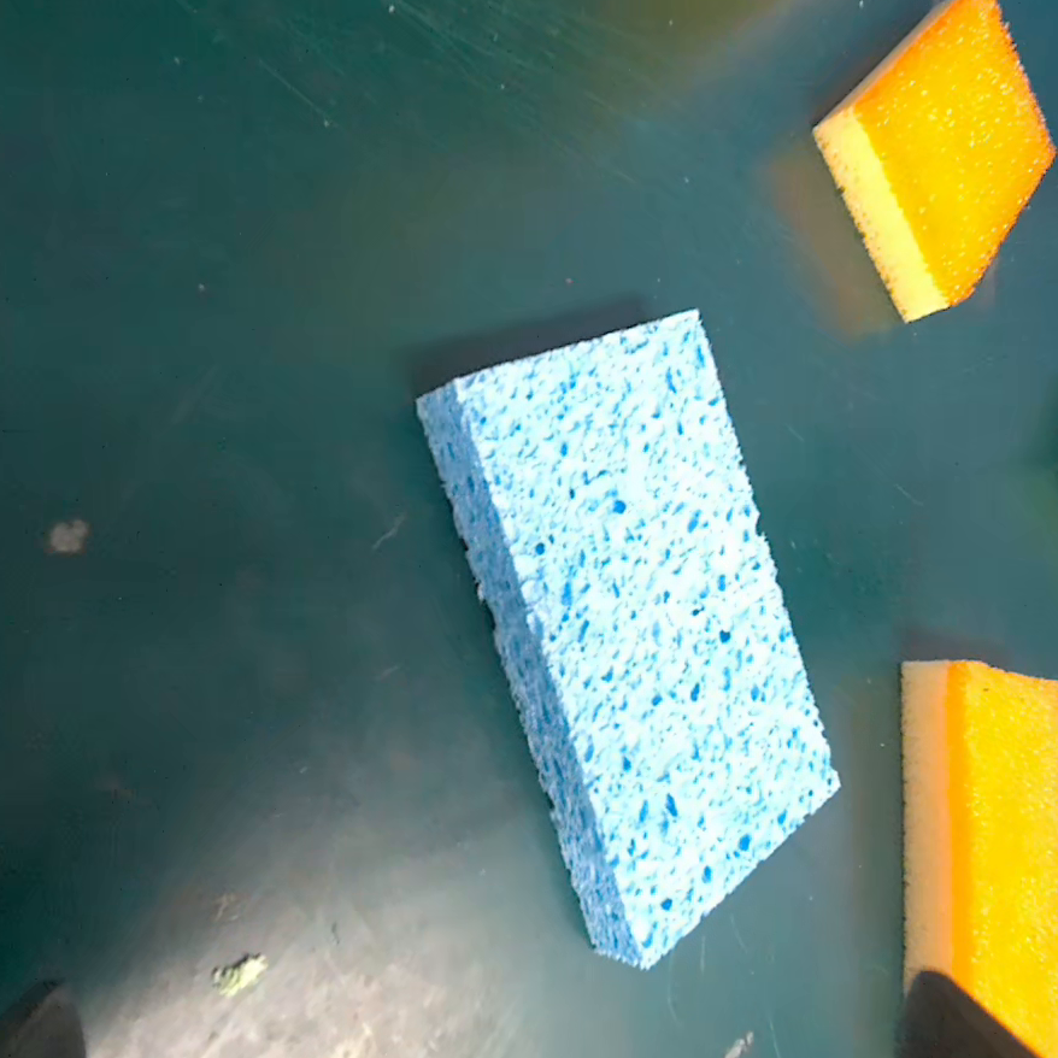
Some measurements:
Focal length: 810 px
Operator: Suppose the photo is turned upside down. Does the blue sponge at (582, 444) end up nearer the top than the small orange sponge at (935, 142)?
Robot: yes
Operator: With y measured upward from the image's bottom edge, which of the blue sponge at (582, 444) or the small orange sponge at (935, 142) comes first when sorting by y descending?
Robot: the small orange sponge
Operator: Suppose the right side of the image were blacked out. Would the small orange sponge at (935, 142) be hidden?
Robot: yes
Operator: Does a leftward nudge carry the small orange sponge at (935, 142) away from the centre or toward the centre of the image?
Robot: toward the centre
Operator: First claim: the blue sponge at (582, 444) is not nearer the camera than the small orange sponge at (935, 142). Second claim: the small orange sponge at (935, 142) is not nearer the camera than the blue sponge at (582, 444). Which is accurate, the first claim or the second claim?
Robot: the second claim
